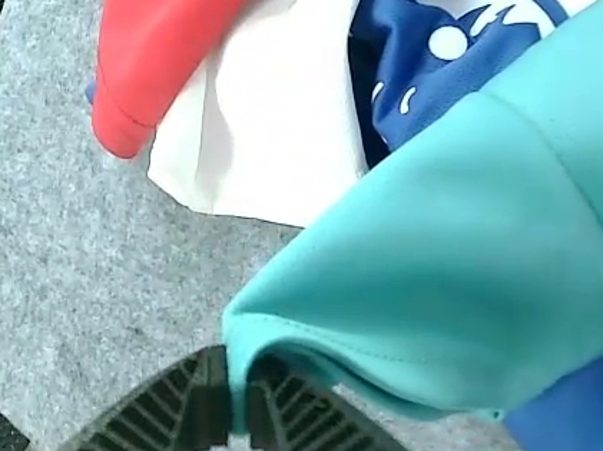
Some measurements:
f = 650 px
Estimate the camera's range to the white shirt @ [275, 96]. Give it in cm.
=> Approximately 21 cm.
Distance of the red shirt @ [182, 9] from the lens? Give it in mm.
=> Approximately 213 mm.
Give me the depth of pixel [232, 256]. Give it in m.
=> Its depth is about 0.26 m.
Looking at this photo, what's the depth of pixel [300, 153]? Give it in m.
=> It's about 0.21 m away.
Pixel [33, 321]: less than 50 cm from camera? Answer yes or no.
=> Yes.
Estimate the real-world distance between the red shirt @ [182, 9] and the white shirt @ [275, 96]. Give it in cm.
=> Best guess: 4 cm.
